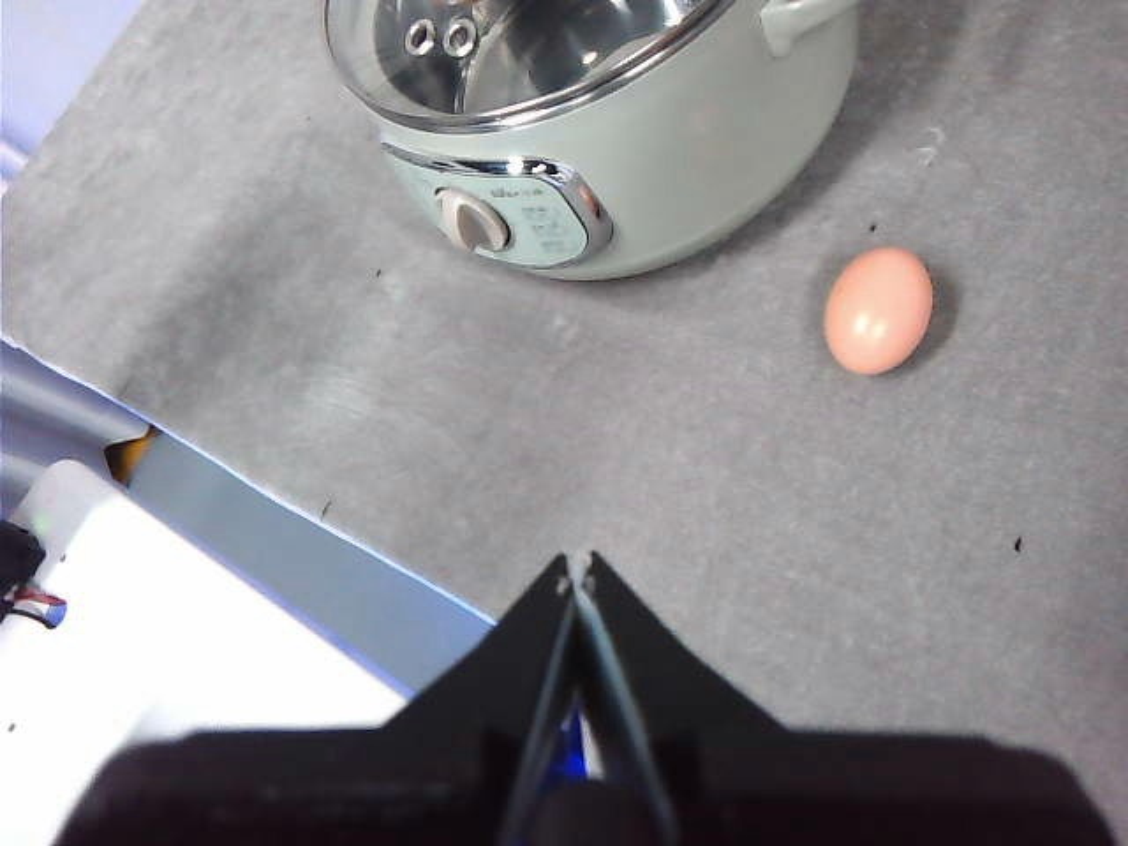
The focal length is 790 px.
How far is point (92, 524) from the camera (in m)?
0.515
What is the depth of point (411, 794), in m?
0.053
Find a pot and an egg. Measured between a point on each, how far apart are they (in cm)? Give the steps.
Pot: pixel (670, 159), depth ~ 34.1 cm
Egg: pixel (880, 311), depth ~ 33.7 cm
Gap in the image plane ~ 11.0 cm
Depth gap = 34.1 - 33.7 = 0.4 cm
Distance = sqrt(gap in the image plane**2 + depth gap**2) = sqrt(11.0**2 + 0.4**2) = 11.0 cm
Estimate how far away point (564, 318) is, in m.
0.443
